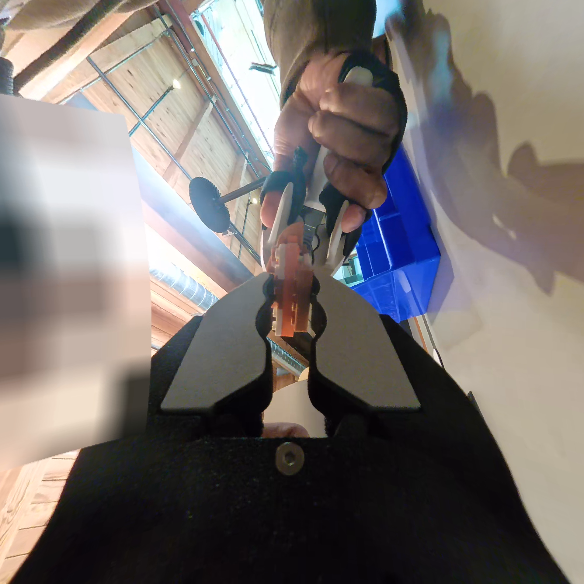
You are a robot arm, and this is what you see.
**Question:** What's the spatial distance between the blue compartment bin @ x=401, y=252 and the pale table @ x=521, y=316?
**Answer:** About 13.4 centimeters.

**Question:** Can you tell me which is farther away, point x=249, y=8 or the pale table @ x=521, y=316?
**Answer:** Point x=249, y=8.

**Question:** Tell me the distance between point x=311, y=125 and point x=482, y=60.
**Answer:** About 9.2 centimeters.

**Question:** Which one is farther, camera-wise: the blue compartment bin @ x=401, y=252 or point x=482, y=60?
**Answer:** The blue compartment bin @ x=401, y=252.

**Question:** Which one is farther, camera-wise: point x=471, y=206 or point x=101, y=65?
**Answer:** Point x=101, y=65.

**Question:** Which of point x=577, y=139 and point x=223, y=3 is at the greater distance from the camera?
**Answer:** Point x=223, y=3.

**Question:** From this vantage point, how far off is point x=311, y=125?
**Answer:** About 16.6 centimeters.

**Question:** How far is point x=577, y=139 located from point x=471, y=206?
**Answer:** About 9.0 centimeters.

